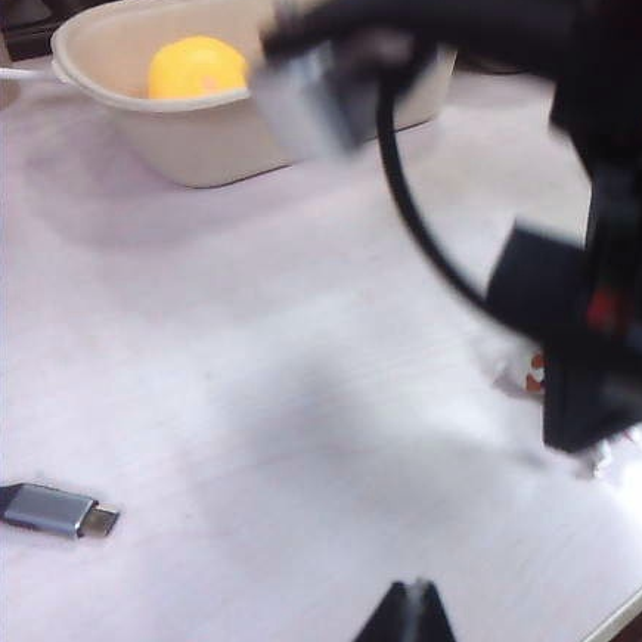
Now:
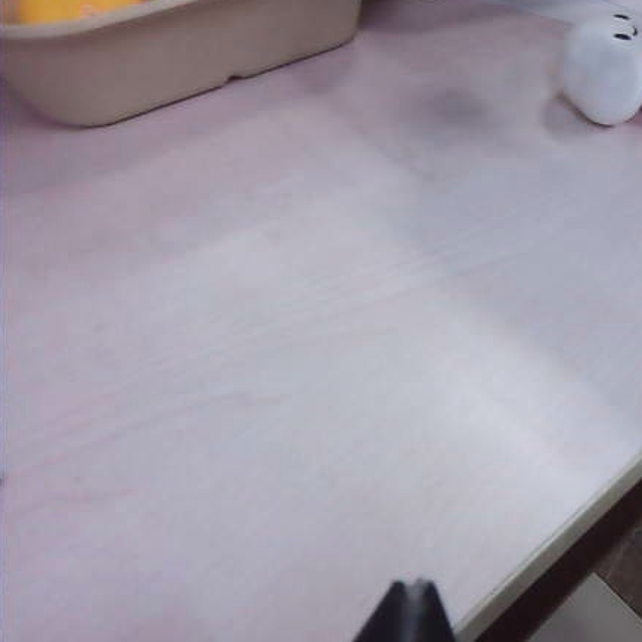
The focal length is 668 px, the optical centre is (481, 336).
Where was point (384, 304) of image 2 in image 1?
[466, 366]
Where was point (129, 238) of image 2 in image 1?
[236, 292]
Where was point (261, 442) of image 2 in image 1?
[354, 491]
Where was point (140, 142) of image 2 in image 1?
[247, 203]
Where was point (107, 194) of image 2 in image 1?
[216, 250]
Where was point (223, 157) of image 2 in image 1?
[320, 220]
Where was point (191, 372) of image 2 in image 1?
[290, 421]
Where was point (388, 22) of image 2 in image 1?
[471, 99]
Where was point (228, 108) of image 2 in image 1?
[325, 175]
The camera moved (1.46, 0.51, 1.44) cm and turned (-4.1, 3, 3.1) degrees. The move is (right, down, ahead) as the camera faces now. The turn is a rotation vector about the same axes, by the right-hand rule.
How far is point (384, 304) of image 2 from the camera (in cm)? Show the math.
Match in image 1: (466, 366)
Lens distortion: small
Corrected for the turn = (466, 366) rotated by (4.1, -3, -3.1) degrees = (431, 320)
Disparity in x = 431 - 384 = 47 px
Pixels from centre = 431 - 481 = -50 px
Depth = (focal length × move right - pixels from centre × move ahead) / disparity = (668 × 1.46 - (-50) × 1.44) / 47 = (975.28 - (-72)) / 47 = 1047.28 / 47 = 22.3 cm
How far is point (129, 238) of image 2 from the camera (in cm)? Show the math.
Match in image 1: (236, 292)
Lens distortion: small
Corrected for the turn = (236, 292) rotated by (4.1, -3, -3.1) degrees = (190, 257)
Disparity in x = 190 - 129 = 61 px
Pixels from centre = 190 - 481 = -291 px
Depth = (focal length × move right - pixels from centre × move ahead) / disparity = (668 × 1.46 - (-291) × 1.44) / 61 = (975.28 - (-419.04)) / 61 = 1394.32 / 61 = 22.9 cm
